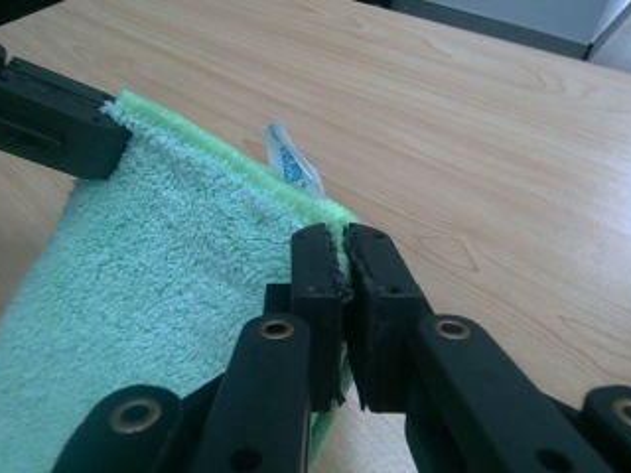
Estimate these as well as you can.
**Question:** Does pixel (616, 119) lie beyond 50cm of the camera?
**Answer:** No

**Question:** Tell me whether pixel (304, 357) is closer to the camera than pixel (2, 125).
**Answer:** Yes

**Question:** For this photo, is pixel (618, 56) or pixel (308, 284) closer to the camera?
**Answer:** In this photo, of pixel (618, 56) and pixel (308, 284), the one closer to the camera is pixel (308, 284).

**Question:** How far is pixel (123, 318) from me, looking through this camera?
**Answer:** The distance between the lens and pixel (123, 318) is 12.0cm.

**Question:** How far would I have to move to get from pixel (123, 318) to pixel (618, 56) in a straight line?
**Answer:** A straight line from pixel (123, 318) to pixel (618, 56) would be 181.5cm long.

**Question:** Give me the range from the camera to pixel (448, 142).
**Answer:** From the viewpoint of this photo, pixel (448, 142) is 26.2cm away.

